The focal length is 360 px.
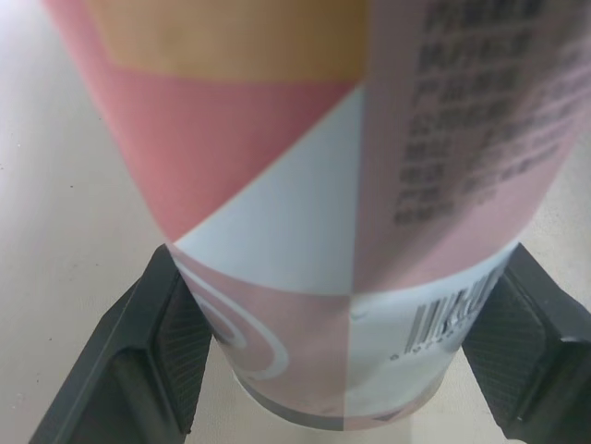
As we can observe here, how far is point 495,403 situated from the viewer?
6.7cm

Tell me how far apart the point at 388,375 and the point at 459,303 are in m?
0.02

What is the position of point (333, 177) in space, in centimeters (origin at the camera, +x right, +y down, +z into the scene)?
(0.4, -0.5, 4.3)

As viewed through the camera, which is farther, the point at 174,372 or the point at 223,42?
the point at 174,372

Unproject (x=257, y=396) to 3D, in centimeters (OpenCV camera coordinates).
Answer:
(-0.8, 3.6, 7.4)

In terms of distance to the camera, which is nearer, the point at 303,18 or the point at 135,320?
the point at 303,18

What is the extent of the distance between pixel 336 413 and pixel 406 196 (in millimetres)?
46

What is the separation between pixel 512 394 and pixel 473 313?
1.6 centimetres

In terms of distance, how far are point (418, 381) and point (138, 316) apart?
51 mm

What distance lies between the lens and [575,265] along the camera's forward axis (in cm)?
10.1

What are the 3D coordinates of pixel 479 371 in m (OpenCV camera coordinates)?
(0.035, 0.029, 0.070)

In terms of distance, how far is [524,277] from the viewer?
62 mm

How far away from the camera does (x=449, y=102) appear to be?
39 mm

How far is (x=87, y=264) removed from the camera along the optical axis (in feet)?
0.37

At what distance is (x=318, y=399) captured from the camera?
0.07 metres

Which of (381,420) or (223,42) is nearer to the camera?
(223,42)

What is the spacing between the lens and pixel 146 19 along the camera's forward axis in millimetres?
36

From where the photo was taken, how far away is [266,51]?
0.115ft

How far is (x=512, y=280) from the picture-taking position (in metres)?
0.06

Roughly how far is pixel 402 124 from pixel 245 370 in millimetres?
53

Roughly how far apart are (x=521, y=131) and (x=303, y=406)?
0.06 m
